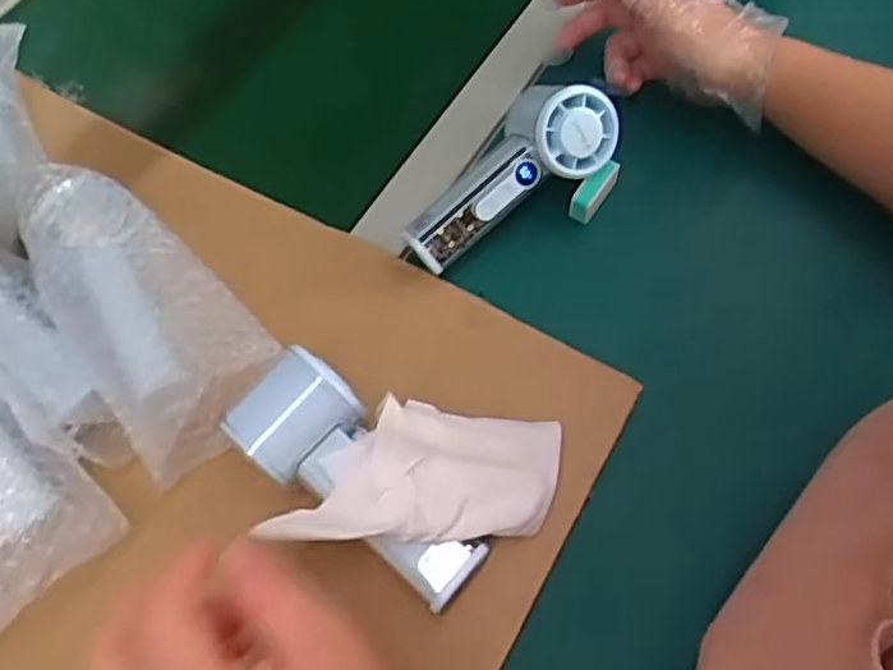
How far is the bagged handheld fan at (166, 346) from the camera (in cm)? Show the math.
Edge pixels: (42, 169), (225, 445)
Real size ≈ 19.2 cm
Apparent size = √((225 − 42)² + (445 − 169)²) = 331 px
Focal length ≈ 780 px
Distance = focal length × real size / apparent size = 780 × 19.2 / 331 = 45.2 cm
